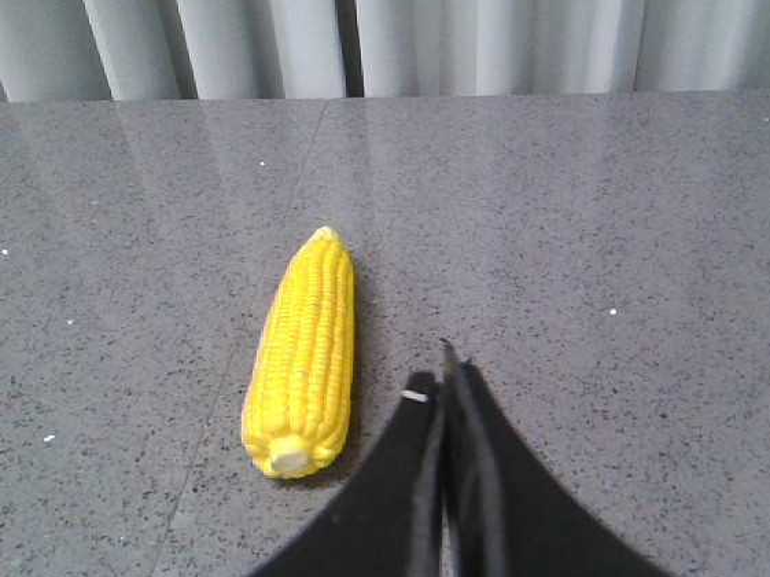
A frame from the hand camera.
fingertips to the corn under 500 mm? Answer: Yes
